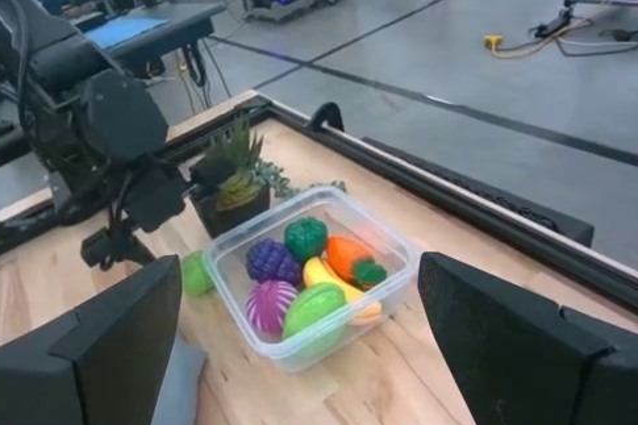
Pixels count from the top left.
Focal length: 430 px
Query: Can the hand, opened 0.1 meters, get around the green vegetable at <307, 232>?
Result: yes
Query: Camera-wise, the spiky green potted plant at <240, 200> or the yellow banana at <319, 273>, which is closer?
Result: the yellow banana
Query: i need the depth for the green vegetable at <307, 232>
In m, please. Roughly is fine.
Result: 0.46 meters
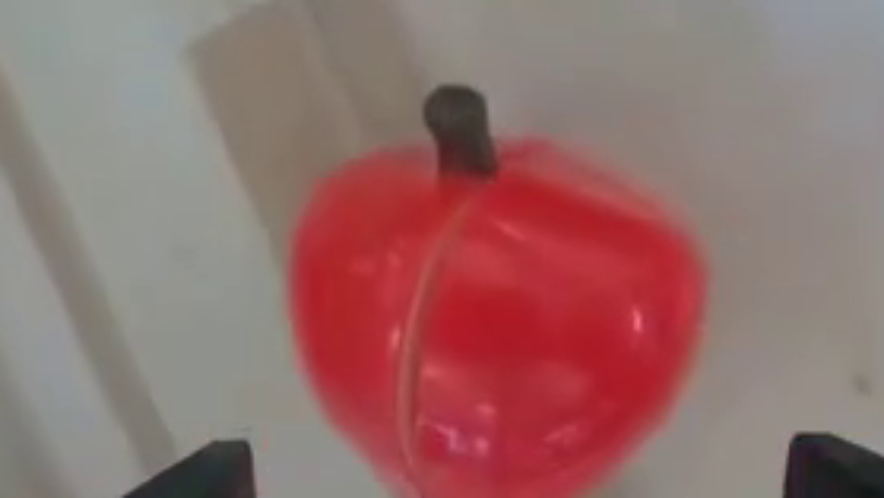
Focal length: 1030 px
Query: Can the hand, opened 0.071 meters, get around the red toy apple at <495, 277>?
Result: yes
Query: i need the depth for the dark stem at <461, 115>
In m, please. Roughly is fine.
Result: 0.13 meters
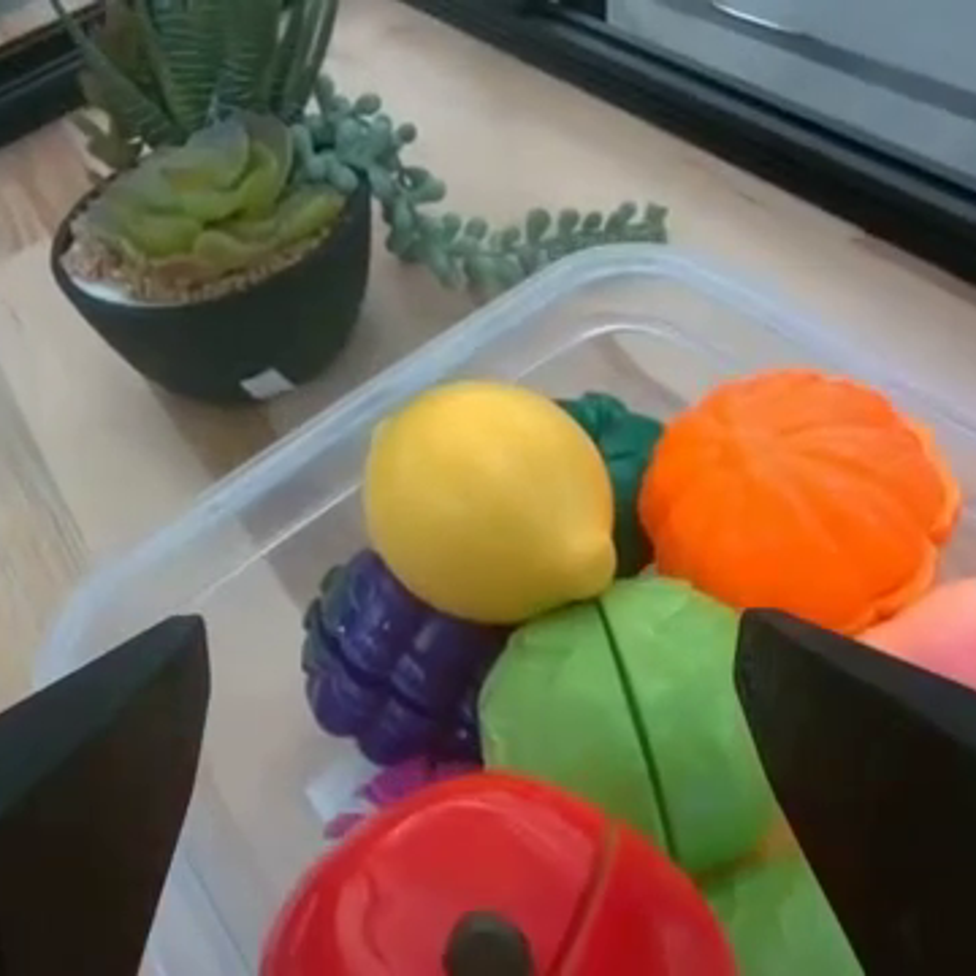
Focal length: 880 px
Query: Can the hand, opened 0.1 meters, get around the yellow lemon at <486, 478>?
Result: yes
Query: i need the depth for the yellow lemon at <486, 478>
In m, please. Roughly is fine.
Result: 0.15 meters
